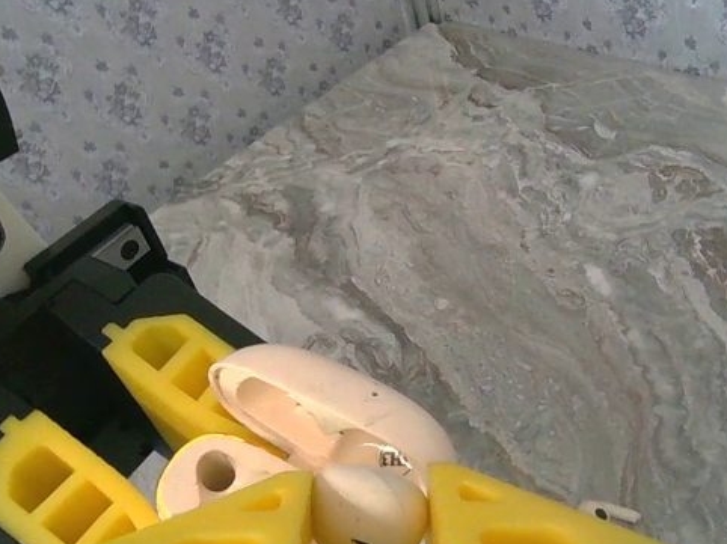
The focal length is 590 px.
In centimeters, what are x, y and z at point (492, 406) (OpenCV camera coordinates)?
(8.3, 8.7, 38.1)

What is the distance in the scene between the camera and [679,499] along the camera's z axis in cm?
31.2

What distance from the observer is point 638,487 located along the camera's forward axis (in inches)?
12.69

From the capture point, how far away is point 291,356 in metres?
0.111

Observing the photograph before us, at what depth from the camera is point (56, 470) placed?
0.396ft

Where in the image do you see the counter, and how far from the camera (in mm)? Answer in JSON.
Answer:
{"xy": [604, 259], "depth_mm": 436}

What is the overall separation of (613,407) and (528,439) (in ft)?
0.180

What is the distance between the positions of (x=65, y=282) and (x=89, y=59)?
0.550 m

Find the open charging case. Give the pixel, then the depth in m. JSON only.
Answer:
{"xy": [332, 410], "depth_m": 0.102}

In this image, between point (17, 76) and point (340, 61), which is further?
point (340, 61)

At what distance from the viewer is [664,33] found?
581 mm

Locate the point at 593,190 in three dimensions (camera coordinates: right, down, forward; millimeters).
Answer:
(191, -68, 489)

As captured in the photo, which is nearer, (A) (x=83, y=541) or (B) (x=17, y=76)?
(A) (x=83, y=541)

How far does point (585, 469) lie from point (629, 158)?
28.6cm

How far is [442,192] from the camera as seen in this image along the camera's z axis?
21.33 inches

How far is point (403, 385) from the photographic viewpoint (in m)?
0.412

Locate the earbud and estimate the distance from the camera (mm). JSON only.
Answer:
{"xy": [365, 508], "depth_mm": 82}

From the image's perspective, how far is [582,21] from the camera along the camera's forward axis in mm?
646

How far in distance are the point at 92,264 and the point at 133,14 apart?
0.561 m
